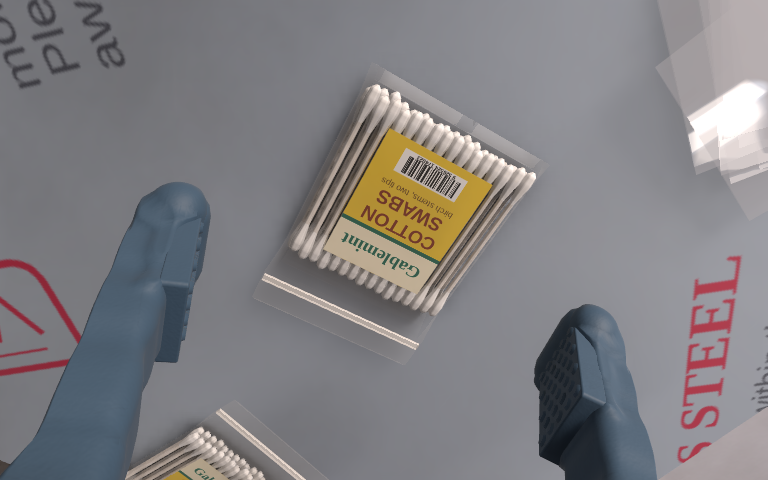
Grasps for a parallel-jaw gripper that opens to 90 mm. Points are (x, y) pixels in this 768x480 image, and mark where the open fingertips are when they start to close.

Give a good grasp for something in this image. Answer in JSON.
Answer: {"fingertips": [[303, 156], [497, 256]]}

